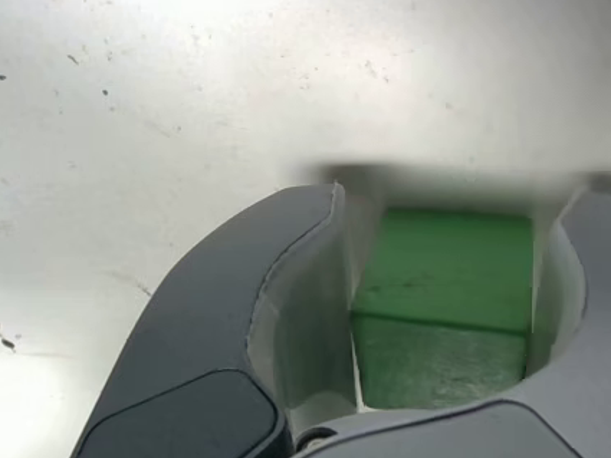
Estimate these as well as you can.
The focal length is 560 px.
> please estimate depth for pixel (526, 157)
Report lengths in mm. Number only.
132
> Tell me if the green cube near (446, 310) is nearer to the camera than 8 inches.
yes
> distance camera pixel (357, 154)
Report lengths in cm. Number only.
14.7
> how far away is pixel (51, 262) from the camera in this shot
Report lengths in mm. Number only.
222
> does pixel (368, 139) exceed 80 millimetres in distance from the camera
yes
